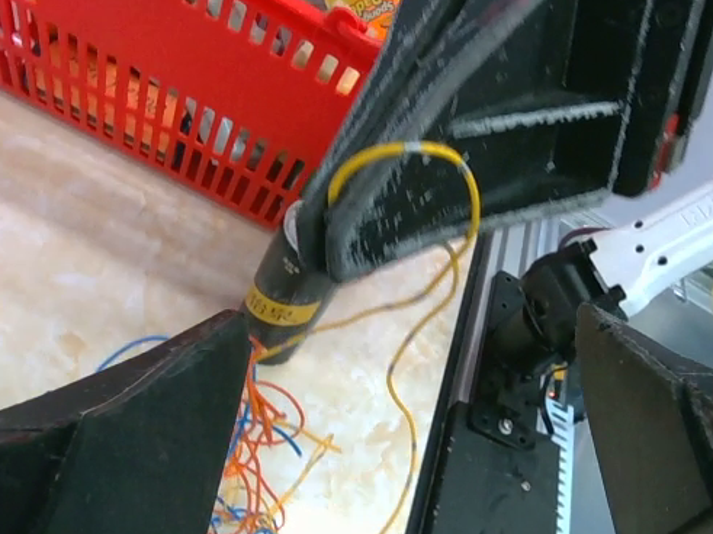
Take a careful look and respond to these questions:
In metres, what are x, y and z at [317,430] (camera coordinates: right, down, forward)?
(-0.030, 0.127, 0.449)

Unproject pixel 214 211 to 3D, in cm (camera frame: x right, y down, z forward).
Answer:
(-12.8, -5.1, 52.5)

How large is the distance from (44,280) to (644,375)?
43.1 cm

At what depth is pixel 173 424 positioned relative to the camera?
0.11 m

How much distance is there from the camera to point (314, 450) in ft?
1.44

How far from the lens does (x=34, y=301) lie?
1.370 ft

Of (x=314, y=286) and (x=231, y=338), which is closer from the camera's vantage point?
(x=231, y=338)

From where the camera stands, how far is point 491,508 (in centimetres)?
46.3

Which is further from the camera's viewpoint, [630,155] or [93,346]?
[93,346]

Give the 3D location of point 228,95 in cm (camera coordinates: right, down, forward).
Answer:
(-9.2, -12.5, 41.6)

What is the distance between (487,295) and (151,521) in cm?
53.2

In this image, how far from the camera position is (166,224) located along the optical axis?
0.50 m

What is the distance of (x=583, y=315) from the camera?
137 mm

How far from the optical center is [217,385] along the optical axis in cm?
12.8

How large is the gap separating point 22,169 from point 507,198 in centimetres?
45.8

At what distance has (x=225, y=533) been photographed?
38.4cm

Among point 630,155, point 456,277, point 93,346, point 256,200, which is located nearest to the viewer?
point 630,155

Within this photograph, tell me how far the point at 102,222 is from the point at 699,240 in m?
0.47

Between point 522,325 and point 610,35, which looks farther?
point 522,325

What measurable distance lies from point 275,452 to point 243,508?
4.5 centimetres

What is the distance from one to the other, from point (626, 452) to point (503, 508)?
40.1cm

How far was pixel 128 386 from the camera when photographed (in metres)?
0.10

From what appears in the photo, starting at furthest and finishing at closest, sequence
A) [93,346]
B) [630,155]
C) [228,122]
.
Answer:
[228,122] → [93,346] → [630,155]
